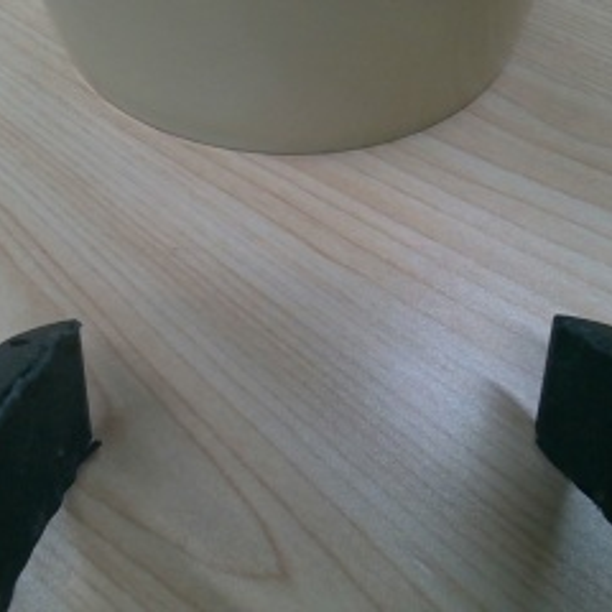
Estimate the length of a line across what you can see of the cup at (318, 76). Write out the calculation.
True size ≈ 10.1 cm
Edges: (87, 76), (493, 76)
Size in pixels = 493 - 87 = 406 px
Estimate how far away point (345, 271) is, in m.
0.117
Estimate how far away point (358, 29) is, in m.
0.107
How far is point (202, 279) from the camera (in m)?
0.116
